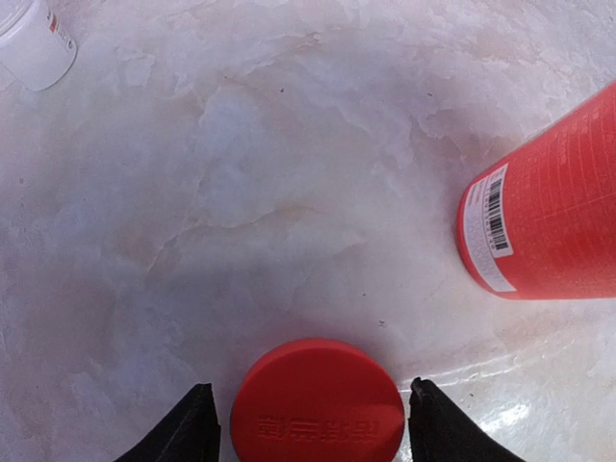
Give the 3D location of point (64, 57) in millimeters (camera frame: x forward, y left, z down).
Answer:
(113, 113, -80)

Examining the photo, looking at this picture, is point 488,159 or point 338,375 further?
point 488,159

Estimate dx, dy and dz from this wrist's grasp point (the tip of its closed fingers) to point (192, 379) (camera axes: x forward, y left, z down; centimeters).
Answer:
(0.8, 4.0, -0.1)

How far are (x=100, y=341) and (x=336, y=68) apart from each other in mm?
138

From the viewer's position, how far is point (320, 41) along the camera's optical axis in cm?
12.9

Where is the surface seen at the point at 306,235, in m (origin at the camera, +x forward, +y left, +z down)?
(0.114, 0.001, 0.001)

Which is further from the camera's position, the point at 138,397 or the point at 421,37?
the point at 421,37

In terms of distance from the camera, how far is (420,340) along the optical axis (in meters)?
0.110

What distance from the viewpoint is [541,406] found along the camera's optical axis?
0.107 m

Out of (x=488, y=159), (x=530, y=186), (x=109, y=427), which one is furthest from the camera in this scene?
(x=488, y=159)

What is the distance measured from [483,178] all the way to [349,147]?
0.161 ft

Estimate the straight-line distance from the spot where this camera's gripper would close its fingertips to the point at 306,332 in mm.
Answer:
23

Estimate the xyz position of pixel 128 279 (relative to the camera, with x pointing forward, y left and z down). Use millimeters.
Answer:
(107, 63, 17)

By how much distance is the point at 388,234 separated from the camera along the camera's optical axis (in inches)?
4.55

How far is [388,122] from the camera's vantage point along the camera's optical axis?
4.86 inches

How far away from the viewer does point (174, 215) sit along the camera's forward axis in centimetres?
11.2

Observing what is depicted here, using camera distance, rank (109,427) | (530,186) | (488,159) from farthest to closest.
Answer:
1. (488,159)
2. (109,427)
3. (530,186)

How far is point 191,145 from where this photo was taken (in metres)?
0.117

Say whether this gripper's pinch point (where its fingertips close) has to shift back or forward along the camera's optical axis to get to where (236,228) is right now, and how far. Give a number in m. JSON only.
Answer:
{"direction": "forward", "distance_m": 0.018}

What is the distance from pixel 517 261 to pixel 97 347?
0.141 meters

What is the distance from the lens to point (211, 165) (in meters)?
0.116

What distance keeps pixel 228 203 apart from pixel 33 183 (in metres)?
0.090

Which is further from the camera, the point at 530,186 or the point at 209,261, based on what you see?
the point at 209,261

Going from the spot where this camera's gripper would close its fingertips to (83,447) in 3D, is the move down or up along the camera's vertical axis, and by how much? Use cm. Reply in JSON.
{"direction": "down", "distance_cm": 3.4}

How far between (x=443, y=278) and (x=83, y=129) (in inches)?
6.05

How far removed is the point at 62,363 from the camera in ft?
0.325

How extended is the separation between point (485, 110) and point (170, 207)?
0.439 feet
